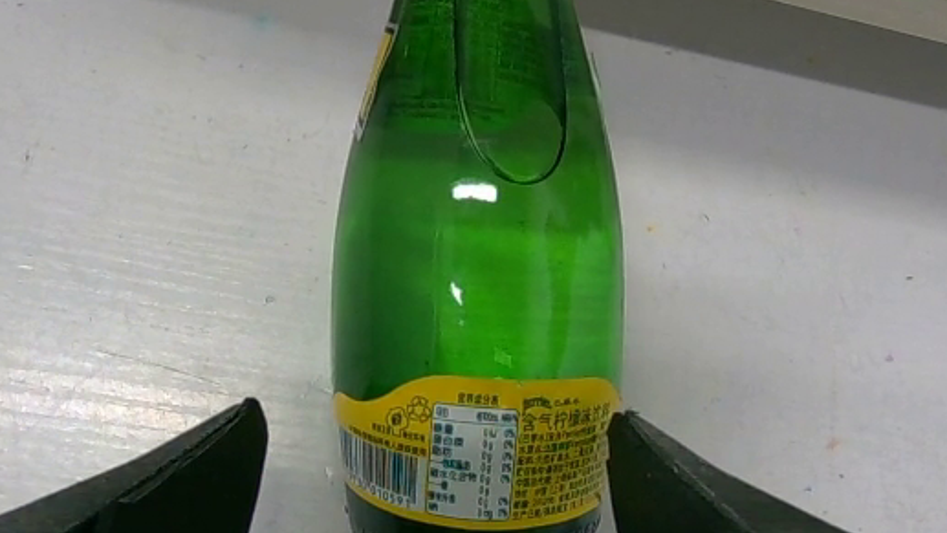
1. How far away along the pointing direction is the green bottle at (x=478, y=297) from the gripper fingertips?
1.4 centimetres
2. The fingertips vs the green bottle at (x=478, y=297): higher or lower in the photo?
lower
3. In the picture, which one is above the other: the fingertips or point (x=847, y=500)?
the fingertips
